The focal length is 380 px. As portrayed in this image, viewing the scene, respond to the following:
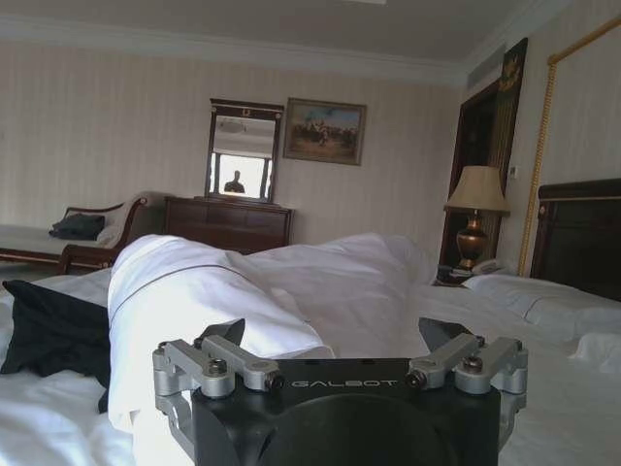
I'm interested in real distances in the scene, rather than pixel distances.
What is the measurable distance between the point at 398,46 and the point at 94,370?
3683 mm

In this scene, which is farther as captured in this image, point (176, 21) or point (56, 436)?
point (176, 21)

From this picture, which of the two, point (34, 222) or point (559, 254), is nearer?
point (559, 254)

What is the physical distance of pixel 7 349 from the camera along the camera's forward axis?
0.661 m

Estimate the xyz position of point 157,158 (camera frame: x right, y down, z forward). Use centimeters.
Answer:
(-157.9, -81.2, 389.5)

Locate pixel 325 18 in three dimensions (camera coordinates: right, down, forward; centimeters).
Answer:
(11.2, -182.2, 315.6)

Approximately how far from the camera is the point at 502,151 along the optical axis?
2.785 meters

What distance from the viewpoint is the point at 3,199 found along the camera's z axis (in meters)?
3.925

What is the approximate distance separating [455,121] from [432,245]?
1265mm

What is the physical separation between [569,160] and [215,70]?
10.510 feet

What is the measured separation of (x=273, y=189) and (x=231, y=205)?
1.900ft

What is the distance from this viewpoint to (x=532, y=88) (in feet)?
8.204

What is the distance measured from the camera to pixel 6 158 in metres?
3.892

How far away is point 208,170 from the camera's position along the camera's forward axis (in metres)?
3.845

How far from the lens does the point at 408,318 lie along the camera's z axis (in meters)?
1.307

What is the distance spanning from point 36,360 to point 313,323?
0.467 meters

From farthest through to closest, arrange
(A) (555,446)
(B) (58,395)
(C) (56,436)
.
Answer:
(A) (555,446)
(B) (58,395)
(C) (56,436)

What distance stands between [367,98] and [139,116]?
231.6 cm

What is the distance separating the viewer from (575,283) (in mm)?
1831

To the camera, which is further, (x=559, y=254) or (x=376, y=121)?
(x=376, y=121)

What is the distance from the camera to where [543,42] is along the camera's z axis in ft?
7.932

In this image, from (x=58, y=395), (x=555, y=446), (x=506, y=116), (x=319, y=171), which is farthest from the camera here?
(x=319, y=171)

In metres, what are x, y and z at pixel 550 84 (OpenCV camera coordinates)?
(1.437, -0.922, 2.280)
